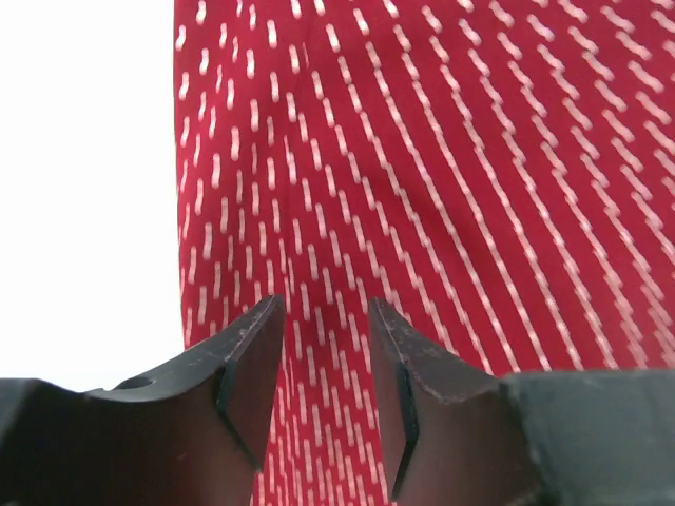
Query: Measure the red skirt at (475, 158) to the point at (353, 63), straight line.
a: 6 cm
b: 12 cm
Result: a
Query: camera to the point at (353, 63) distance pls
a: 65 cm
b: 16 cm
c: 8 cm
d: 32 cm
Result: b
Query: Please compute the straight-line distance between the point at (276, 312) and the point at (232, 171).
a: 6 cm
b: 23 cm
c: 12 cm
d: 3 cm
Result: a
